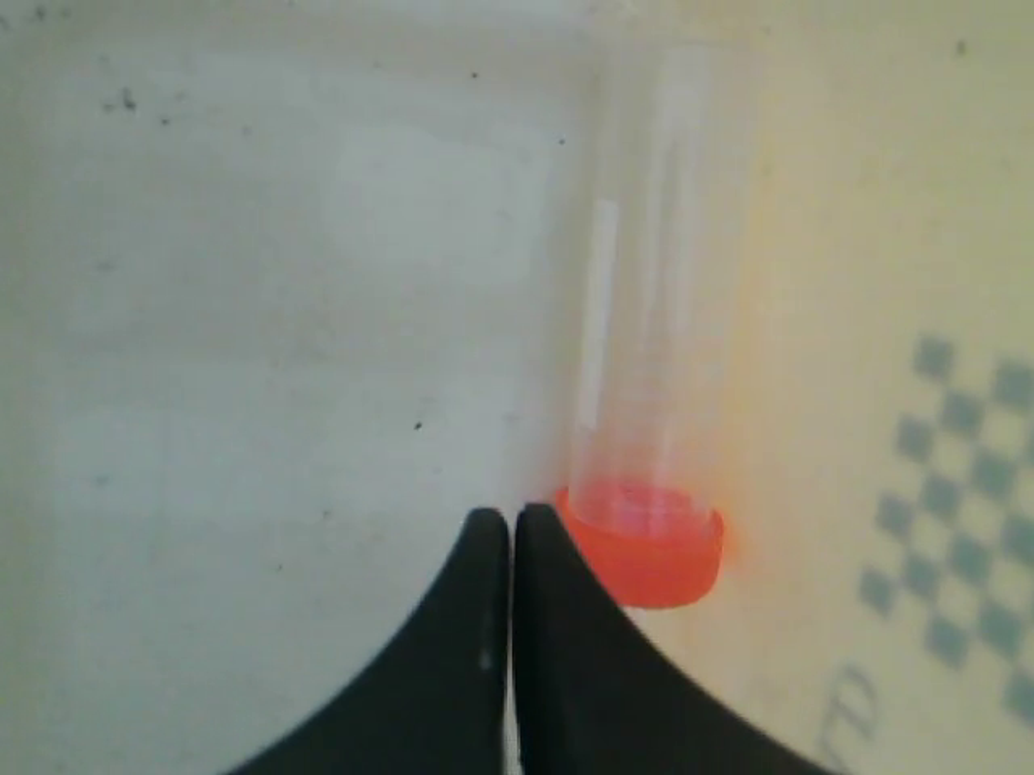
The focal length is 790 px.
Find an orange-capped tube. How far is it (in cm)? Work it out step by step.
Location: (640, 515)
Endpoints: (634, 606), (673, 49)
Size in the image = sqrt((673 - 634)^2 + (606 - 49)^2) = 558 px
True size: about 10.3 cm
Distance = focal length * true size / size in the image = 790 * 10.3 / 558 = 14.6 cm
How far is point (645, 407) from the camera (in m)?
0.160
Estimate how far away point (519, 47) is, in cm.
14.0
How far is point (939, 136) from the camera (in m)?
0.118
